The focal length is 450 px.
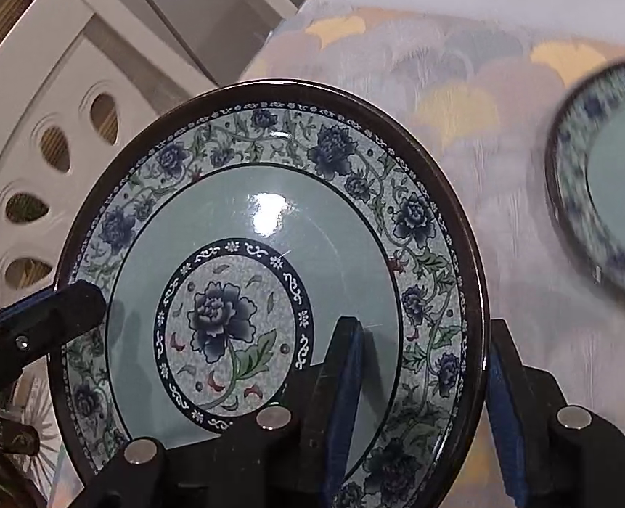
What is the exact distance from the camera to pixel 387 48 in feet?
1.009

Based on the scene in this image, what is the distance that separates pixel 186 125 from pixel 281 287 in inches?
3.10

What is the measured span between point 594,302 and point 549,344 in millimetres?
32

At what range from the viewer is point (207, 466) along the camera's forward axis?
2.94 inches

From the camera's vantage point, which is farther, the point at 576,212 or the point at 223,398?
the point at 576,212

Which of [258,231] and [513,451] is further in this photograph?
[258,231]

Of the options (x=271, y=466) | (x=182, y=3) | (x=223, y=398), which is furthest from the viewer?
(x=182, y=3)

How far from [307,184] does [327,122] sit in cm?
2.2

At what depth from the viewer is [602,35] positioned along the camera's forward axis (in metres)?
0.245

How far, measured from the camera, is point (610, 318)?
0.614ft

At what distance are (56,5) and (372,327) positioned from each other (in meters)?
0.415

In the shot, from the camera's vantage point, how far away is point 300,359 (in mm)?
134

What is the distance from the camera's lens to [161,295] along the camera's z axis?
16.5 centimetres

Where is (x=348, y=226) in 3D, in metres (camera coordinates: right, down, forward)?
(0.011, -0.008, 0.138)

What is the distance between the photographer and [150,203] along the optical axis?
0.175 metres

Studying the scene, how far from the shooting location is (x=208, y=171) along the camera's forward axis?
0.167 meters

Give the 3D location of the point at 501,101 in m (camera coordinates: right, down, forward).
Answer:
(0.118, -0.098, 0.253)

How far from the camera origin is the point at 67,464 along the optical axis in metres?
0.295

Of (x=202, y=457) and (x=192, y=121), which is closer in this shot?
(x=202, y=457)

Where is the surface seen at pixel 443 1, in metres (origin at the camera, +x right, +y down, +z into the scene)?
(0.102, -0.212, 0.317)

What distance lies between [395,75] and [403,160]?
7.75 inches

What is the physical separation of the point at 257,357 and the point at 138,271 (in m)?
0.065

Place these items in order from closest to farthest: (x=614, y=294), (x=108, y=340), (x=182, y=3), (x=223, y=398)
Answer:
(x=223, y=398), (x=108, y=340), (x=614, y=294), (x=182, y=3)
